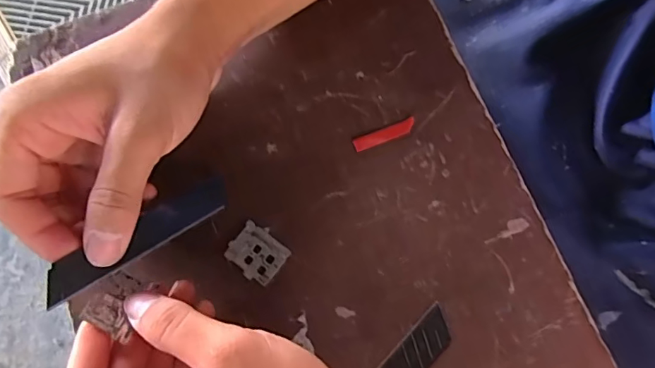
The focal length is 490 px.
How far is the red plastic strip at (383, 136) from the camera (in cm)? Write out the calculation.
Edge pixels: (354, 146), (414, 123)
Real span ~ 3.7 cm
Span in the image = sqrt((414 - 354)**2 + (146 - 123)**2) = 64 px
Depth = focal length * real span / span in the image = 490 * 3.7 / 64 = 28.3 cm
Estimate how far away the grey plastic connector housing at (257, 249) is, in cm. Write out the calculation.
Edge pixels: (235, 238), (277, 273)
Real span ~ 3.0 cm
Span in the image = sqrt((277 - 235)**2 + (273 - 238)**2) = 55 px
Depth = focal length * real span / span in the image = 490 * 3.0 / 55 = 26.7 cm
